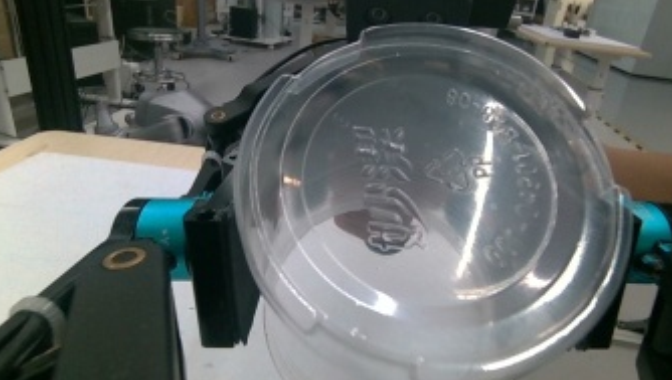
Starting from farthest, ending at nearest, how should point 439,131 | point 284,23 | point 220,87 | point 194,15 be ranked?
point 284,23 → point 194,15 → point 220,87 → point 439,131

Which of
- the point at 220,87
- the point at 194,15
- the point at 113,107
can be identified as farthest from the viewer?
the point at 194,15

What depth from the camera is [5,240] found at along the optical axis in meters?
0.38

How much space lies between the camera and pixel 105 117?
2.18m

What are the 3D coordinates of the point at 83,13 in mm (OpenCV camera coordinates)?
(-1427, -1003, 2471)

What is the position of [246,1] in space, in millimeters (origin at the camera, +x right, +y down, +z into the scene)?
(-999, -2118, 4835)

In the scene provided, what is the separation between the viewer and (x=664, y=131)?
3326mm

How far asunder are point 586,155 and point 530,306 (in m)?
0.03

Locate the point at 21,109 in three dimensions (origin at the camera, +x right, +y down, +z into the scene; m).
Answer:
(-1.549, -0.398, 2.180)

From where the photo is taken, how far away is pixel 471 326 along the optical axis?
79 millimetres

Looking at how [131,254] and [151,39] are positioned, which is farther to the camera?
[151,39]

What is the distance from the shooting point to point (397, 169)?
0.09 m

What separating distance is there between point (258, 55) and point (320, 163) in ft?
15.52

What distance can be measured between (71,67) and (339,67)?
141.2 centimetres

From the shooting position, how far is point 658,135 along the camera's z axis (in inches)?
125.80

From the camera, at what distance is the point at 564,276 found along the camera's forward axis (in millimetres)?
81

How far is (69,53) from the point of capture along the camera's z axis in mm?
1230

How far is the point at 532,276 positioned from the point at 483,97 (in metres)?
0.04

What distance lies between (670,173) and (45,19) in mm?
1386

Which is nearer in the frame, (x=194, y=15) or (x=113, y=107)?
(x=113, y=107)

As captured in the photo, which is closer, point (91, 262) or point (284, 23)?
point (91, 262)

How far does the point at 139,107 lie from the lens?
6.617 feet

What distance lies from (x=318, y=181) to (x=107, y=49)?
275.0 centimetres
